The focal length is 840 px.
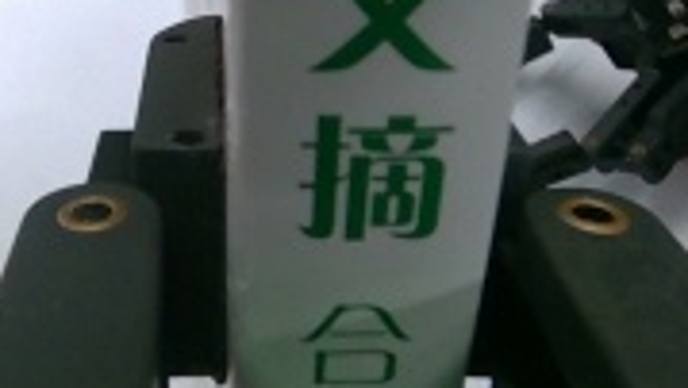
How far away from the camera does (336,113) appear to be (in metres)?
0.062

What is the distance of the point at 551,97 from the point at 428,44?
425mm

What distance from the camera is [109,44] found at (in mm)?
436

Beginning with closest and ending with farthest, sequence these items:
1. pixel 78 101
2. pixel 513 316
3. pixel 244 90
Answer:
pixel 244 90, pixel 513 316, pixel 78 101

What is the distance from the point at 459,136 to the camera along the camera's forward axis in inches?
2.52

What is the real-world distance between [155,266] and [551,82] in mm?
433

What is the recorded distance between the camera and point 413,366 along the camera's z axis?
0.077 metres

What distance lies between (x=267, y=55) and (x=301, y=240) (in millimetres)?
16

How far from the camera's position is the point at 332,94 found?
6.1cm

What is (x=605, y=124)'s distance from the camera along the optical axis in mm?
386

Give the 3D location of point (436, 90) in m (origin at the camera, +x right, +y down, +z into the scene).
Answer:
(0.007, -0.008, 0.062)

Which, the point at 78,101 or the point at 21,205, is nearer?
the point at 21,205

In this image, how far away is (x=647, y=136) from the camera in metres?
0.377

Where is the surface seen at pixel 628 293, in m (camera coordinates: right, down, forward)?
(0.022, 0.008, 0.071)

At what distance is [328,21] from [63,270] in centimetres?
3.0

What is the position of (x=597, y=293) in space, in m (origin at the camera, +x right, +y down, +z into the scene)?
(0.020, 0.008, 0.070)

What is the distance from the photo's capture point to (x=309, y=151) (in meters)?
0.063

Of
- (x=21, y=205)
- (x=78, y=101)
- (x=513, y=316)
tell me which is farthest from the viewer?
(x=78, y=101)

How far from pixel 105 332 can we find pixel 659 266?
46 millimetres

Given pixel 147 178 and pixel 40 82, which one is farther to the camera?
pixel 40 82

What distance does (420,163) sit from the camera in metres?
0.065

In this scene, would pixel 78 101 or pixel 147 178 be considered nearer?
pixel 147 178

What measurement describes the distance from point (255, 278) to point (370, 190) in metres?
0.012
